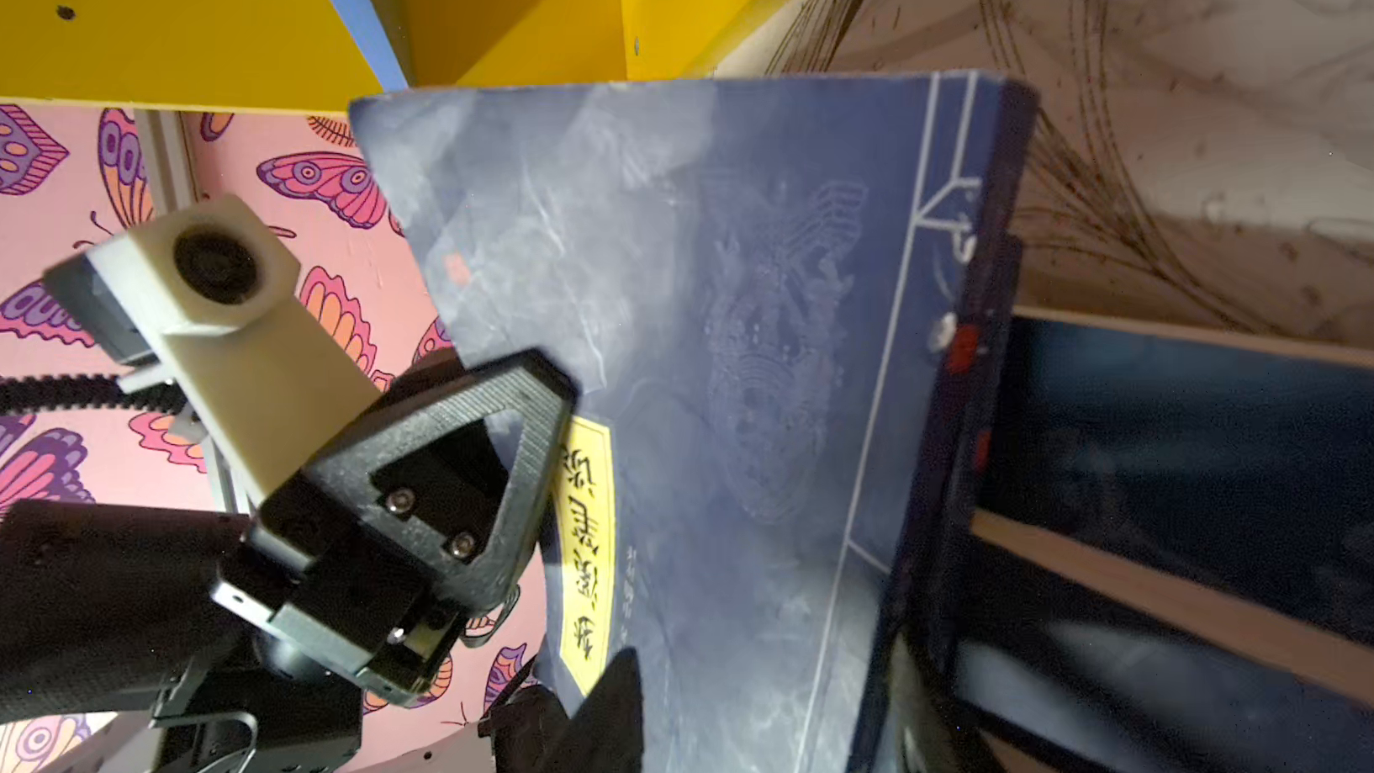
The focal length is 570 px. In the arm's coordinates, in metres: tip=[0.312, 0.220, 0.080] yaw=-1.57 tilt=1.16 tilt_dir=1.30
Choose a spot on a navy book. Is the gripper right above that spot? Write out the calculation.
Navy book: at (738, 245)
Where the gripper would land: (821, 658)
Gap right in the picture ≈ -0.016 m
Gap up in the picture ≈ 0.066 m
Picture right, in the arm's axes = (cos(yaw), sin(yaw)) = (cos(-1.57), sin(-1.57)) = (0.001, -1.000)
Picture up, in the arm's axes = (-sin(yaw), cos(yaw)) = (1.000, 0.001)
Move = gap right × picture right + gap up × picture up = -0.016 × (0.001, -1.000) + 0.066 × (1.000, 0.001) = (0.066, 0.016) m
New position = tip + move = (0.312, 0.220) + (0.066, 0.016) = (0.378, 0.236) m
Length of the move = √(0.066² + 0.016²) = 0.068 m
Lined up (within 0.02 m)? 0.068 ≥ 0.02, so no
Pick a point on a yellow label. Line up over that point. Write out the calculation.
Yellow label: at (581, 497)
Where the gripper would land: (821, 658)
Gap right in the picture ≈ -0.084 m
Gap up in the picture ≈ -0.003 m
Picture right, in the arm's axes = (cos(yaw), sin(yaw)) = (cos(-1.57), sin(-1.57)) = (0.001, -1.000)
Picture up, in the arm's axes = (-sin(yaw), cos(yaw)) = (1.000, 0.001)
Move = gap right × picture right + gap up × picture up = -0.084 × (0.001, -1.000) + (-0.003) × (1.000, 0.001) = (-0.003, 0.084) m
New position = tip + move = (0.312, 0.220) + (-0.003, 0.084) = (0.309, 0.304) m
Length of the move = √((-0.003)² + 0.084²) = 0.084 m
Lined up before moving (within 0.02 m)? 0.084 ≥ 0.02, so no
